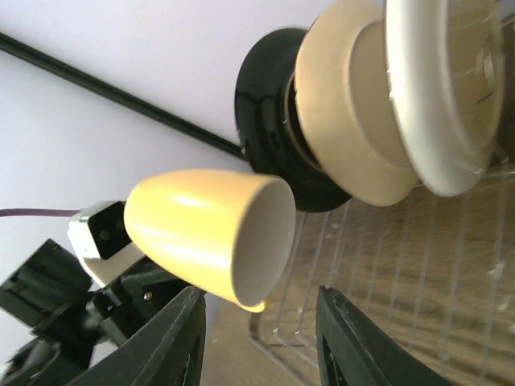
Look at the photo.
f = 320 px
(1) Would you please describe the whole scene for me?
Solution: Several round, plate-like items in black, beige and white stand on edge near a wire rack. A yellow cup is tilted on its side in front of black and white mechanical parts. Two dark gripper fingers reach in from the bottom edge, and a pale grey background is visible behind everything.
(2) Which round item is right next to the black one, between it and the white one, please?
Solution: A beige round item is right next to the black one, between it and the white one.
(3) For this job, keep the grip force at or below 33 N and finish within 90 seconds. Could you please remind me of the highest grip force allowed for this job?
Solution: The highest grip force allowed is 33 N.
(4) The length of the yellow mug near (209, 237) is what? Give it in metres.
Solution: 0.114 m.
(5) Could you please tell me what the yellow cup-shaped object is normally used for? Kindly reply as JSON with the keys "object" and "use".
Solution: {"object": "yellow cup", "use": "holding drinks"}
